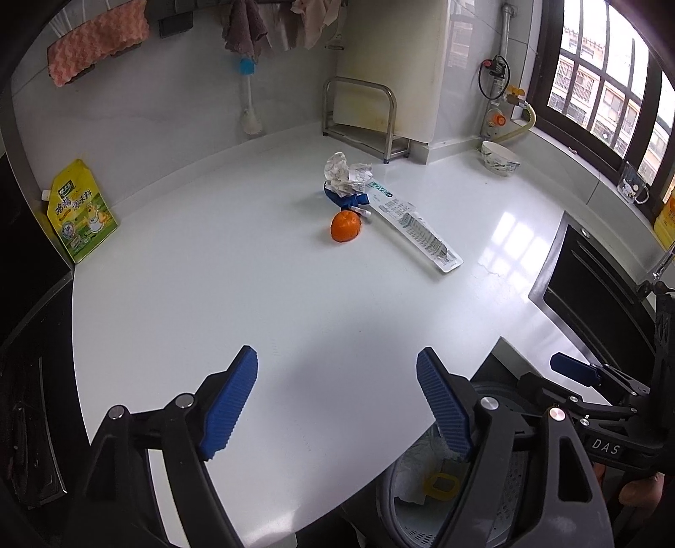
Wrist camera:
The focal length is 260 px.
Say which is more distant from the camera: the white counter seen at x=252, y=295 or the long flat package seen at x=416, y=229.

long flat package

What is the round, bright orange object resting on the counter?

It appears to be a small orange citrus fruit.

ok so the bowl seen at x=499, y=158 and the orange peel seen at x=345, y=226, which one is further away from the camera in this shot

bowl

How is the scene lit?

Brightly, with daylight from the window.

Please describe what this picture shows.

The picture shows a white kitchen counter with a few items on it, a sink beside a barred window, and black gripper jaws with blue pads in the foreground.

